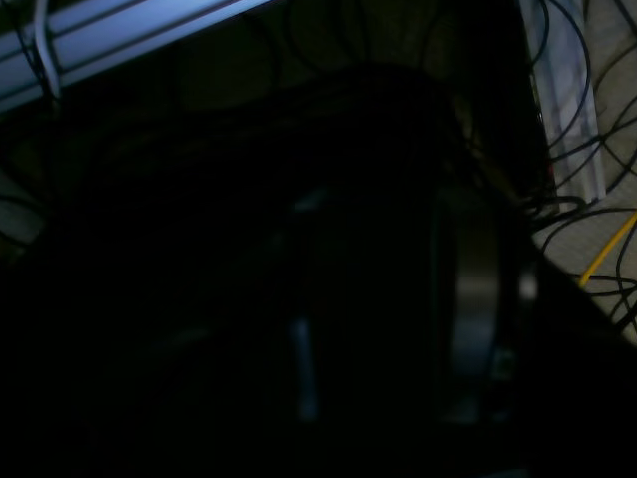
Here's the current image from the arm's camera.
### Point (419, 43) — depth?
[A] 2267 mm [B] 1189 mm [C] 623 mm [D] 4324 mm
[C]

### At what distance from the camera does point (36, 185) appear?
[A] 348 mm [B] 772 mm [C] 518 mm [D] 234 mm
[B]

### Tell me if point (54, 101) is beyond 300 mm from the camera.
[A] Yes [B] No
[A]

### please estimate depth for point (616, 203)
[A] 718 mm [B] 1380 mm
[A]

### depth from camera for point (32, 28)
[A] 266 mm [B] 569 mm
[B]

